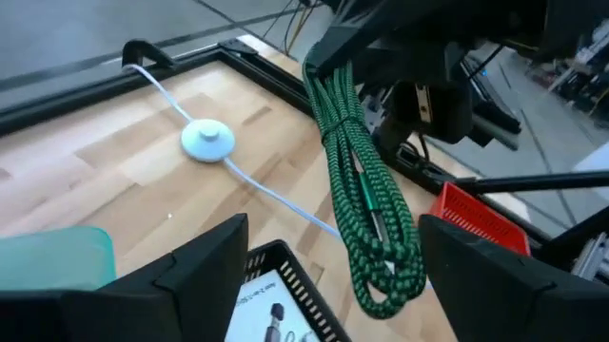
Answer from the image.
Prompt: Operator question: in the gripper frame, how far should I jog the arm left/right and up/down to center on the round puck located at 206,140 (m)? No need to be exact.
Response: 0.14m left and 0.04m down.

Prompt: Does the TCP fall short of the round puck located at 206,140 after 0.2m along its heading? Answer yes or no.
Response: Yes.

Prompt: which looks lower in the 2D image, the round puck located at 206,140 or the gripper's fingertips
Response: The gripper's fingertips.

